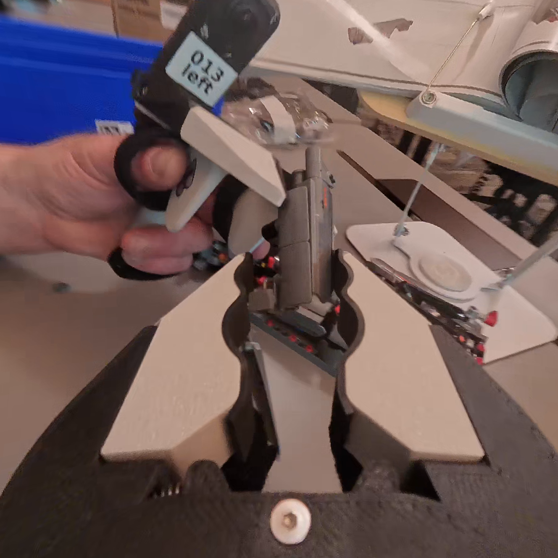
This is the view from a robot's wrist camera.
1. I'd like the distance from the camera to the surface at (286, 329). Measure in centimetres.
28.9 centimetres
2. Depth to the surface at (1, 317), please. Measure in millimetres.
260 millimetres
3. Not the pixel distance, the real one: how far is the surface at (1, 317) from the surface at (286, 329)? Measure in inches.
8.4 inches
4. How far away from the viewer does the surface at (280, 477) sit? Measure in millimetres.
206 millimetres
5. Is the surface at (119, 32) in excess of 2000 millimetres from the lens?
no
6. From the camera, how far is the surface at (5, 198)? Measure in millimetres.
237 millimetres
